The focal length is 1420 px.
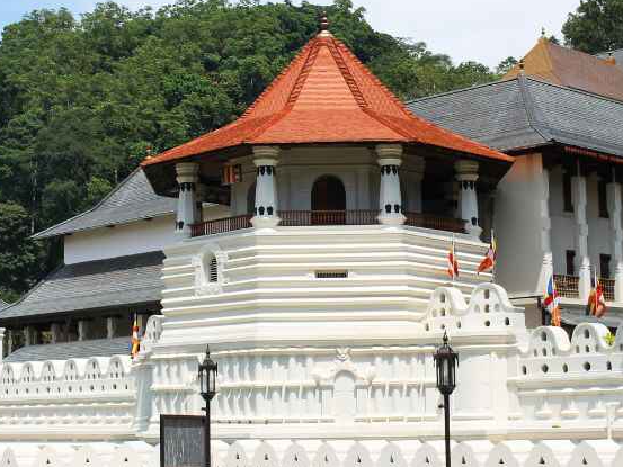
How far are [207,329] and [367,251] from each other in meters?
4.01

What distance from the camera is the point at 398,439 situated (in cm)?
2838

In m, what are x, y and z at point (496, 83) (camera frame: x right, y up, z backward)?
(5.20, 4.22, -39.75)

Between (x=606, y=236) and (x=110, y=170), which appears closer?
(x=606, y=236)

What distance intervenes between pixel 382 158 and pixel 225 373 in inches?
225

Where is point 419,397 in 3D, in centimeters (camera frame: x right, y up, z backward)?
(220, -335, -2893)

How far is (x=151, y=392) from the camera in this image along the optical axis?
33.1m

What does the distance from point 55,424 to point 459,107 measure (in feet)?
46.5

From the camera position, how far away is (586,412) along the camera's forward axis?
26.4 meters

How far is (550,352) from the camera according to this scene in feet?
89.5

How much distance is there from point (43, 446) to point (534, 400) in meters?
9.27

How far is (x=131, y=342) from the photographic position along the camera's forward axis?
4381cm

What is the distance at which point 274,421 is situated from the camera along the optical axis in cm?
2957

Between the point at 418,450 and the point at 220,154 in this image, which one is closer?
the point at 418,450

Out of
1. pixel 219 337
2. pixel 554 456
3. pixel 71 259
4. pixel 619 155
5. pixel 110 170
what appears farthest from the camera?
pixel 110 170

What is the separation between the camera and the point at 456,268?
31013mm

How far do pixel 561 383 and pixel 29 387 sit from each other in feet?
60.7

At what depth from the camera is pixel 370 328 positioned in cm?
2982

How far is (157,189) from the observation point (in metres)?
36.2

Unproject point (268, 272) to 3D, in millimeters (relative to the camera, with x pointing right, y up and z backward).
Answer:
(-912, -841, -30349)

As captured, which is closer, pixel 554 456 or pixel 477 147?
pixel 554 456

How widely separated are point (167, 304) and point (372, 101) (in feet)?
21.9

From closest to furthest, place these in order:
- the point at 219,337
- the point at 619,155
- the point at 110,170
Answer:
the point at 219,337, the point at 619,155, the point at 110,170
